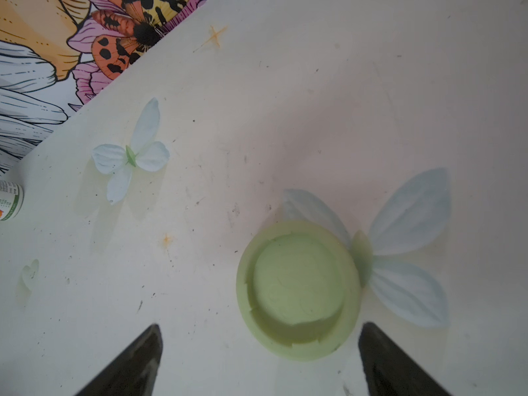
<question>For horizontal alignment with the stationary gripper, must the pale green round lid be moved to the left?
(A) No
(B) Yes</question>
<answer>B</answer>
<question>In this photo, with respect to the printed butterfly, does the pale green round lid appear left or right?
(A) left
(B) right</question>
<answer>B</answer>
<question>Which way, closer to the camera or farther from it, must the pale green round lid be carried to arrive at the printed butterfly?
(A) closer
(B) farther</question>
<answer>B</answer>
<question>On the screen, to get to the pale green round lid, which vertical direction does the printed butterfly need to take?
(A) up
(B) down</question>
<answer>B</answer>
